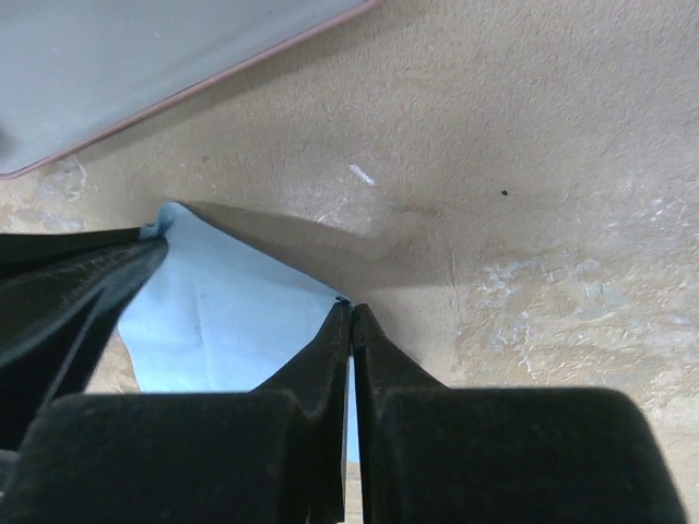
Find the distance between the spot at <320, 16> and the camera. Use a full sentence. The distance between the camera and the spot at <320, 16> comes out to 0.111 m.
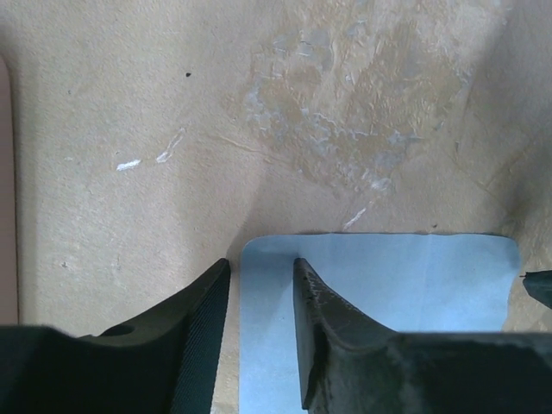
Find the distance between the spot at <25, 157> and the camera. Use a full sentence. The distance between the camera and the spot at <25, 157> comes out to 0.131 m.
